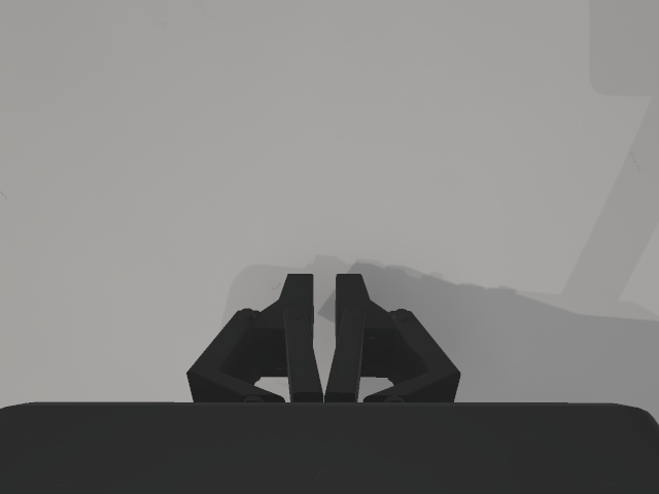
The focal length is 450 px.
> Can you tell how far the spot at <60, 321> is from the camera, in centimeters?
~20.6 centimeters
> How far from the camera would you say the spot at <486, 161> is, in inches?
~6.5 inches
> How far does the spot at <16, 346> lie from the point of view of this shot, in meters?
~0.212 meters
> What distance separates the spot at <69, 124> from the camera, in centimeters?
~20.6 centimeters
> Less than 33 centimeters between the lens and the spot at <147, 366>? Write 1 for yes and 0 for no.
1
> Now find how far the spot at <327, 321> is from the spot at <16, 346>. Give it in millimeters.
~153 millimeters
